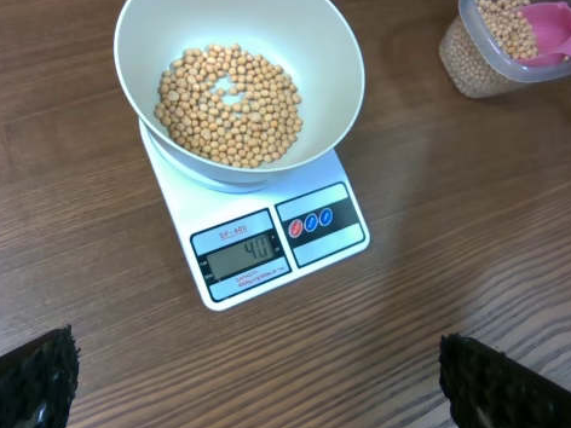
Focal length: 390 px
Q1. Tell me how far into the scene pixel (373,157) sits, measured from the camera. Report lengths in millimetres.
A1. 384

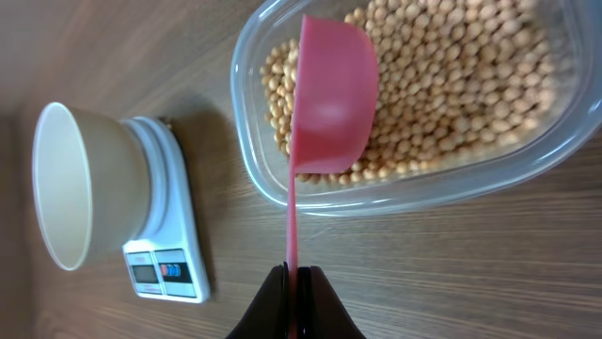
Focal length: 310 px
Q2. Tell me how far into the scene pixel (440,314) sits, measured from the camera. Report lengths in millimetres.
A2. 186

